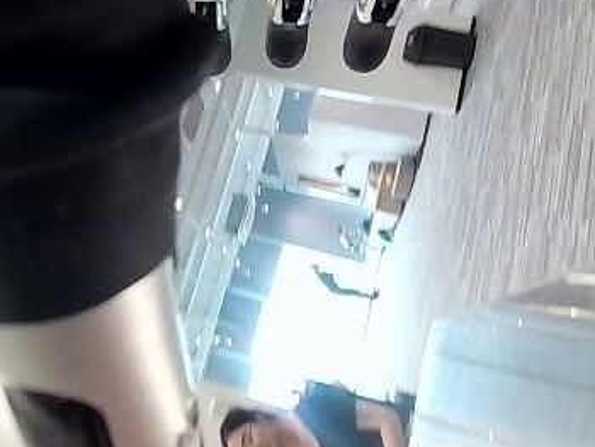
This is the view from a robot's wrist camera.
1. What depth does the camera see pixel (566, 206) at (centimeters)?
194.6
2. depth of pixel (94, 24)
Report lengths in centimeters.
9.4
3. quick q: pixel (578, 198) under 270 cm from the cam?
yes
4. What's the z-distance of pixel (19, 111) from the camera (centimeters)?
9.4
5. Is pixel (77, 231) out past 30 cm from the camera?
no
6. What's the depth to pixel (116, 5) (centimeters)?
9.5
